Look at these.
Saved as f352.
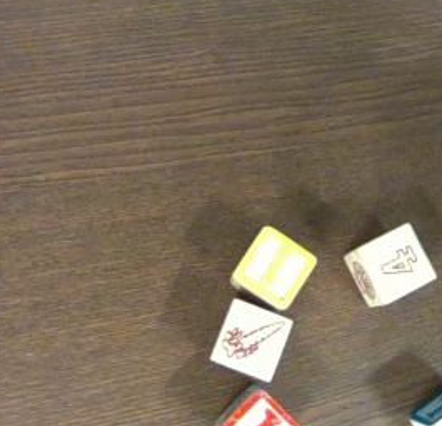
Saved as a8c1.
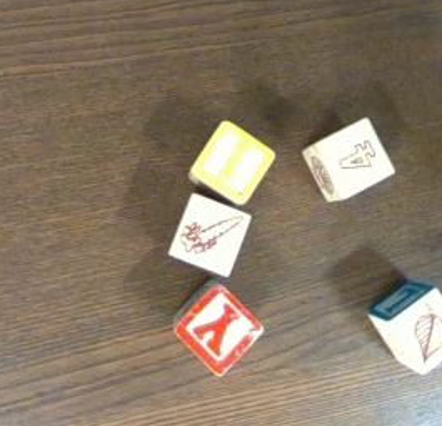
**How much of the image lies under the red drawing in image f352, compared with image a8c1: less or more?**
Less.

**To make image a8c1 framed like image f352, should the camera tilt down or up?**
Up.

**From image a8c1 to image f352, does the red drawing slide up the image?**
No.

